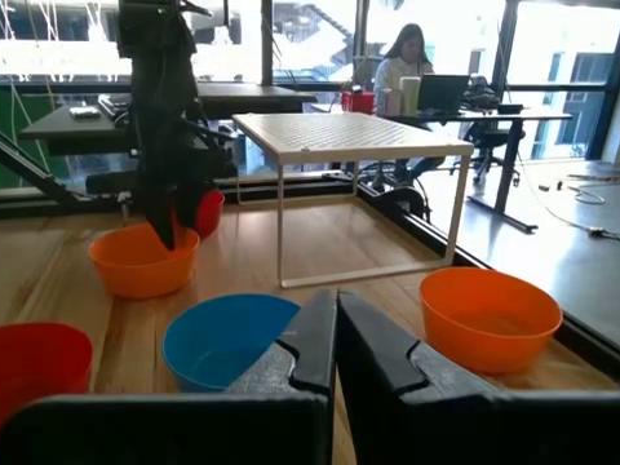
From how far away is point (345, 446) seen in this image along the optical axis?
0.940 ft

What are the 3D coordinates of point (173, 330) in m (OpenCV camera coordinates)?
(-0.106, 0.076, 0.330)

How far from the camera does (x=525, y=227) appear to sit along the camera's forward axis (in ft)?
9.048

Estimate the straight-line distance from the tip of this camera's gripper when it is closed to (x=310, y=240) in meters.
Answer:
0.501

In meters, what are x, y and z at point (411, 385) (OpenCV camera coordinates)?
(0.015, 0.022, 0.062)

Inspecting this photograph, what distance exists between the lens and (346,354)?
88 millimetres

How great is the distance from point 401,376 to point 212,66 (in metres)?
3.256

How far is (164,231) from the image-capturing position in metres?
0.484

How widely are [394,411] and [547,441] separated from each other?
0.088 feet

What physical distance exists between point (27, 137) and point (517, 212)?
295.9cm

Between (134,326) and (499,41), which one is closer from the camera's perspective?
(134,326)

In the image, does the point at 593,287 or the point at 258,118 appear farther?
the point at 593,287

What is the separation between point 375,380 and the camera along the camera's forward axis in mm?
71

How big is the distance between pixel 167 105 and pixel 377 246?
0.329m

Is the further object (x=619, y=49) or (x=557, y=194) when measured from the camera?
(x=619, y=49)

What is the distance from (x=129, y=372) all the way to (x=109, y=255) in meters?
0.182

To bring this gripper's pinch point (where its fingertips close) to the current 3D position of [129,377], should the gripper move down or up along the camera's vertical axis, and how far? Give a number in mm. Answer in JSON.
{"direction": "down", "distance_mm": 98}

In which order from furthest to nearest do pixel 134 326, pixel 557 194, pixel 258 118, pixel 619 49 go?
pixel 619 49, pixel 557 194, pixel 258 118, pixel 134 326

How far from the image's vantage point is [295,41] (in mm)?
3291

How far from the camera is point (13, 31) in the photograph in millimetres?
2783

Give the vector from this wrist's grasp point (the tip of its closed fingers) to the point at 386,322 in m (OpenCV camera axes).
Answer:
(0.007, -0.002, -0.023)

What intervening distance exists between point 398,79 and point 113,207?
2.443 m

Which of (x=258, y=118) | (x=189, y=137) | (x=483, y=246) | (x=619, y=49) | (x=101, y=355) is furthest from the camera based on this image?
(x=619, y=49)

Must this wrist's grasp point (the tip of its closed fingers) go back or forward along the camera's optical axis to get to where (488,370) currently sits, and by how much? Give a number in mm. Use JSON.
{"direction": "forward", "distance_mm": 240}

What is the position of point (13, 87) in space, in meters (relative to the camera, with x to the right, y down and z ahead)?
(-1.930, -0.945, 2.730)

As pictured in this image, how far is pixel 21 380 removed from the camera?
1.054ft

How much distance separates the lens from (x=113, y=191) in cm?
42.9
